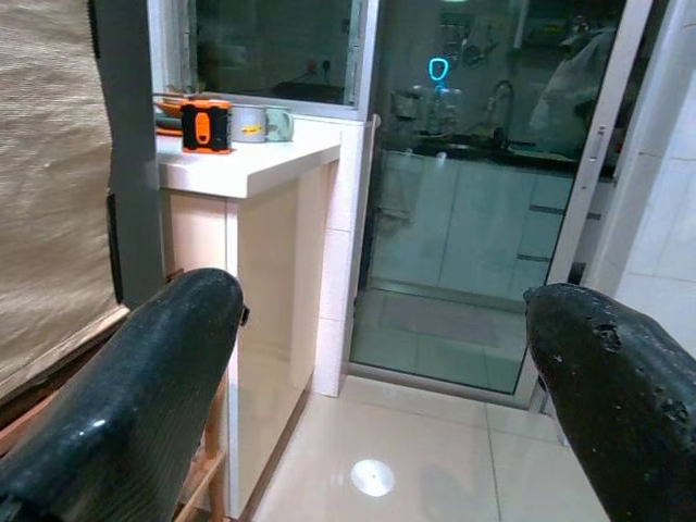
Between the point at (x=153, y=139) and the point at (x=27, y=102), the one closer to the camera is the point at (x=27, y=102).
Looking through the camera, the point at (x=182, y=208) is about 63.6 cm away.
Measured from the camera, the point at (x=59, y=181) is 36.0 cm away.
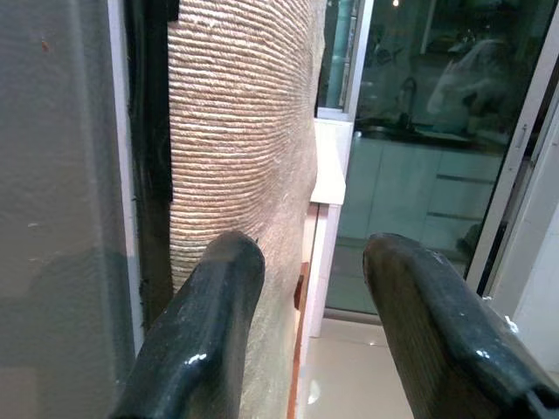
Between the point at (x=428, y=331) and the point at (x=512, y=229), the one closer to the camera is the point at (x=428, y=331).
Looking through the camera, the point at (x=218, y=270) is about 7.4 cm away.
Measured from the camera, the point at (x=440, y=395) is 6.2 cm away.
